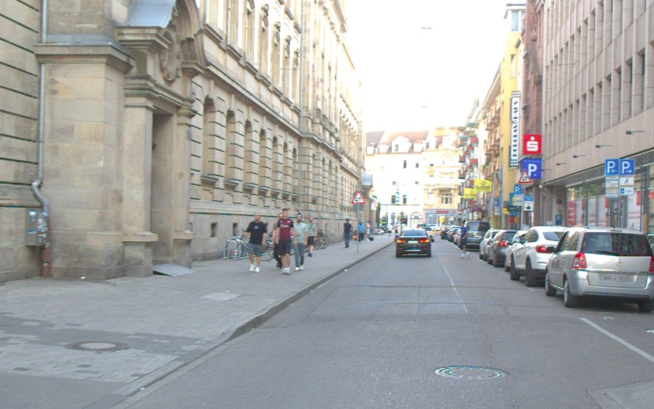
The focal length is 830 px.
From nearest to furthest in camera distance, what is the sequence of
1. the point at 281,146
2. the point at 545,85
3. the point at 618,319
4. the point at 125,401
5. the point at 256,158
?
the point at 125,401
the point at 618,319
the point at 256,158
the point at 281,146
the point at 545,85

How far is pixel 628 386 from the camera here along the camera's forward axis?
27.0 feet

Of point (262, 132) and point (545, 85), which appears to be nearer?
point (262, 132)

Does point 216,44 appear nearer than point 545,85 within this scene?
Yes

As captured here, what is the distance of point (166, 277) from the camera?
1994cm

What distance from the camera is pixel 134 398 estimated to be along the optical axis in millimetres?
7535

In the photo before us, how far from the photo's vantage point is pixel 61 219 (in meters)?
18.5

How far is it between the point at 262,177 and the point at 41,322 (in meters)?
28.9

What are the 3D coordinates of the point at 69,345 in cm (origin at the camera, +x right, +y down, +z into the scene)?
(-319, 166, 1025)

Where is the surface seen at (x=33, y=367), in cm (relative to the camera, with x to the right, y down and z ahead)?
(-315, 167, 888)

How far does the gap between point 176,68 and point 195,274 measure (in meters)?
5.27

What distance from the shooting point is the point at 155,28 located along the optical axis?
1921 cm

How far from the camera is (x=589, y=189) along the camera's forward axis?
38757mm

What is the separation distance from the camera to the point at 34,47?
18341 millimetres

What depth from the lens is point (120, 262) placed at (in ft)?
63.0

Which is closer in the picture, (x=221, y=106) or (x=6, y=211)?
(x=6, y=211)

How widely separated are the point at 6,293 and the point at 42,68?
587cm

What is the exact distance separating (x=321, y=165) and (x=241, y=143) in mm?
20556

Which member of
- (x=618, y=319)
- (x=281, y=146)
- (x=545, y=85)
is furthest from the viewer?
(x=545, y=85)

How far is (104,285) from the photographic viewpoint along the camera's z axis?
1708cm

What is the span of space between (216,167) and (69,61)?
1263 centimetres

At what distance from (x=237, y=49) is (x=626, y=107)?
1535 cm

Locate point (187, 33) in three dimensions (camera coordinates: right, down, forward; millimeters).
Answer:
(-3771, -4411, 22506)
